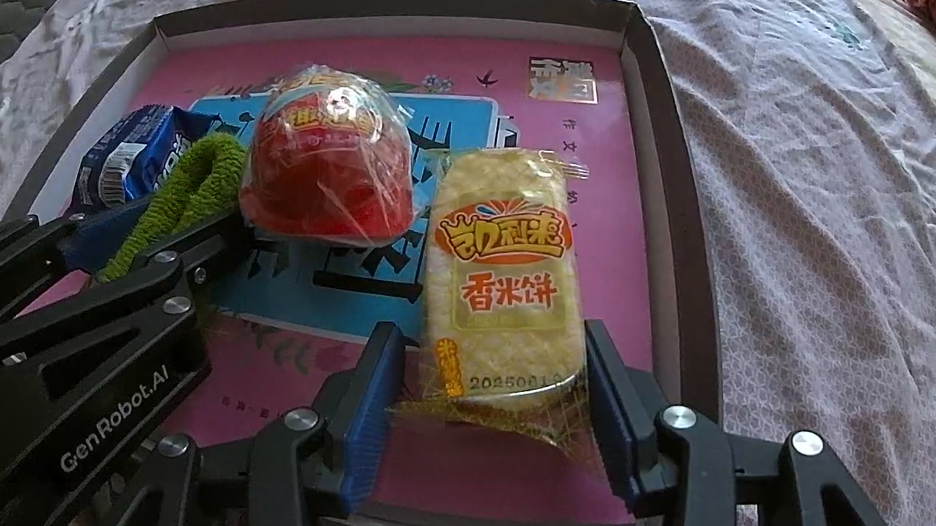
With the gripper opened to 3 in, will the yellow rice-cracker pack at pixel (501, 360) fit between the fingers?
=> yes
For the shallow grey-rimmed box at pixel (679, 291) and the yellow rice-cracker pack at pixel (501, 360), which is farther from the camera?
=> shallow grey-rimmed box
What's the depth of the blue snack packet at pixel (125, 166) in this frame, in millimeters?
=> 140
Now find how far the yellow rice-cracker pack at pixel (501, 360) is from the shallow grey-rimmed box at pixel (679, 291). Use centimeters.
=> 6.1
